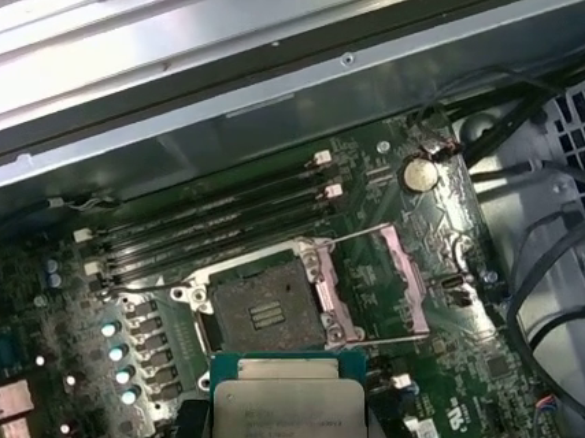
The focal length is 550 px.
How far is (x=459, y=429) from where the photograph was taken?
327 mm

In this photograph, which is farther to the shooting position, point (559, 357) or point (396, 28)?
point (559, 357)

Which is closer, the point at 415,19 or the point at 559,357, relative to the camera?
the point at 415,19

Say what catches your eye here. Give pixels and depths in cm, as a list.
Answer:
- cpu cover (381, 279): 33.0 cm

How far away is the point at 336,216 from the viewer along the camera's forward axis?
1.085 ft

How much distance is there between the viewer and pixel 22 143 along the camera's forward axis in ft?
0.585

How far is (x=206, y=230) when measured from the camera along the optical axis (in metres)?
0.326

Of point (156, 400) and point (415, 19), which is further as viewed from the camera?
point (156, 400)

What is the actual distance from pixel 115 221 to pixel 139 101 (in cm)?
15.9

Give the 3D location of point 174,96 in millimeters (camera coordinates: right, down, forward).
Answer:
(-40, -42, 182)

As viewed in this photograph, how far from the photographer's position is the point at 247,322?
321 mm

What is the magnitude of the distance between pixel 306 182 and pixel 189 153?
0.267ft

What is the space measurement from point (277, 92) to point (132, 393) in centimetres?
21.3

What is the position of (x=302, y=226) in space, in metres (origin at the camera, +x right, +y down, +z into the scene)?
(0.005, 0.005, 0.329)

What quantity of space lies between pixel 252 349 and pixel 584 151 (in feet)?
0.741

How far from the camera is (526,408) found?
330 mm

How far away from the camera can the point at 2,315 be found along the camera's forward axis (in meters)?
0.311

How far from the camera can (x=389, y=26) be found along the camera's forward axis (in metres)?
0.187
